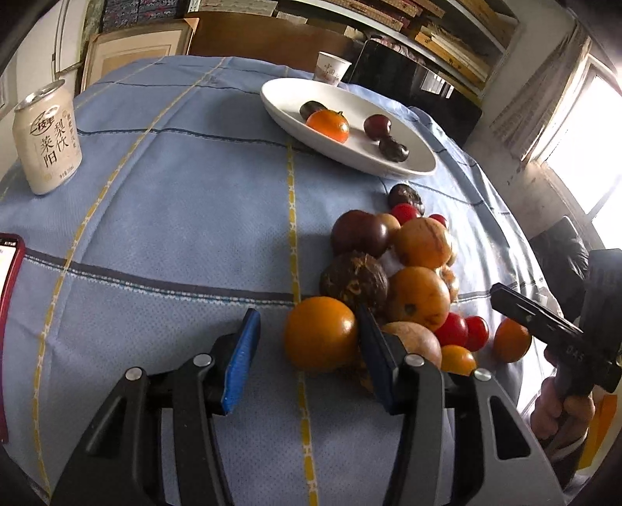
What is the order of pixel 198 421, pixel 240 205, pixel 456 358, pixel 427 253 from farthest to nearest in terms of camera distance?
pixel 240 205
pixel 427 253
pixel 456 358
pixel 198 421

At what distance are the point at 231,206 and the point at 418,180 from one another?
0.847ft

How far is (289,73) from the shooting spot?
1.420 feet

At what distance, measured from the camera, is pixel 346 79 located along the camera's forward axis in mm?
1019

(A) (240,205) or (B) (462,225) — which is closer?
(A) (240,205)

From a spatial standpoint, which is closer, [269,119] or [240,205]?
[240,205]

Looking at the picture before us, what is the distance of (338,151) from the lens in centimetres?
20.3

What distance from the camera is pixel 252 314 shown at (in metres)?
0.111

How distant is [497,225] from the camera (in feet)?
1.002

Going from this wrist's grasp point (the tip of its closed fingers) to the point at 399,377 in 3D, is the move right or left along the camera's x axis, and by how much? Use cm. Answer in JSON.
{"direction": "right", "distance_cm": 3.0}

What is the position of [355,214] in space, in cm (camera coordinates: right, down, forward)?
(3.2, -2.8, 15.4)

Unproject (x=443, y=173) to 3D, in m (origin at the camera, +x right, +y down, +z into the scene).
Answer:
(0.249, -0.153, 0.369)

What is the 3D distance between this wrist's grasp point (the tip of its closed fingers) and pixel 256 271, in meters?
0.042

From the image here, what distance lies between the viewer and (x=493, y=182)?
46.94 inches

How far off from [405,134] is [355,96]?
114mm

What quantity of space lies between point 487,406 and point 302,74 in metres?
0.633

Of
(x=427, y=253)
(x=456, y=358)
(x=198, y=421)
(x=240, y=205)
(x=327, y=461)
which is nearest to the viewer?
(x=198, y=421)

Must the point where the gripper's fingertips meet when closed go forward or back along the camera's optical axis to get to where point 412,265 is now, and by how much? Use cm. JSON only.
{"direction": "forward", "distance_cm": 2.1}

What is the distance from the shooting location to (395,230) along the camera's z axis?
17.1cm

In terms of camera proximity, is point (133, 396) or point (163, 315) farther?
point (163, 315)

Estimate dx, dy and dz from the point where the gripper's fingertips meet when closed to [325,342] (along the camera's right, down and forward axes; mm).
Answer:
(8, 2, -34)

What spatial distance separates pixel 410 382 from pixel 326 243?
121 mm

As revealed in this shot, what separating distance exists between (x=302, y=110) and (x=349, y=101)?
6.04 inches

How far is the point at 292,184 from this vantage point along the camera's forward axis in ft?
0.653

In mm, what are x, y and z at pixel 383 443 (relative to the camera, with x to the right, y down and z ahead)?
(43, 106, 100)

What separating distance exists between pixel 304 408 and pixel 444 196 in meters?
0.334

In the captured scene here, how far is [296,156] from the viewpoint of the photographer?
8.85 inches
